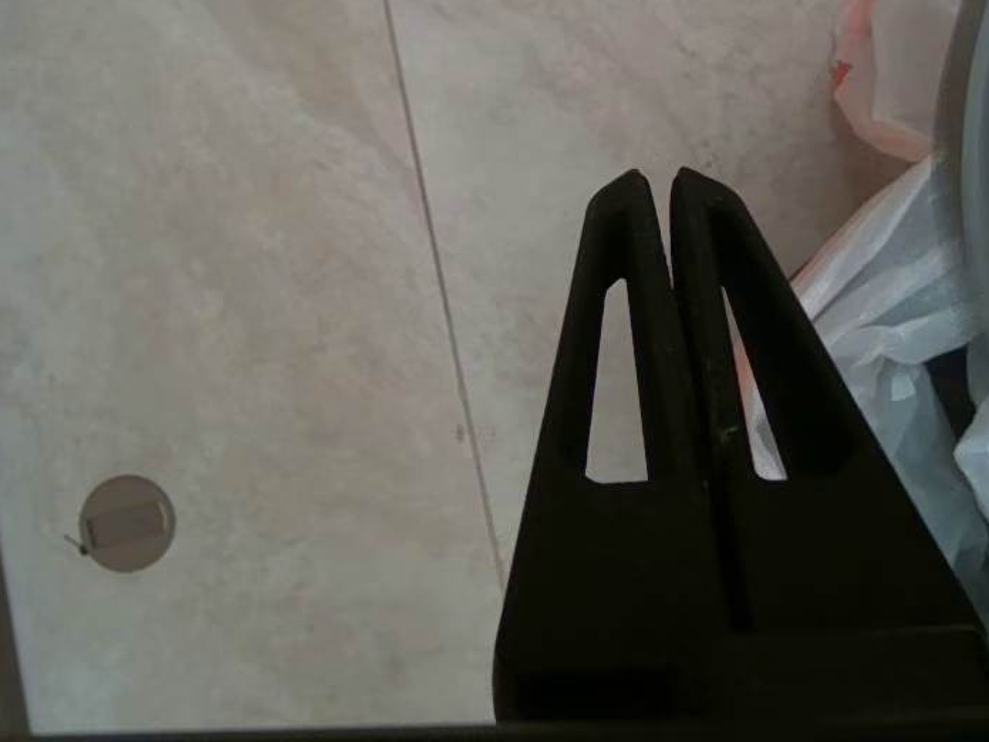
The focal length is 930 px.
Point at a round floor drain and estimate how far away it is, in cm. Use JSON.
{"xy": [128, 516], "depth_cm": 59.2}
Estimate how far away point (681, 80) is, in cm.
59.9
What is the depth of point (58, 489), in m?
0.595
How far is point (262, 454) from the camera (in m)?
0.592
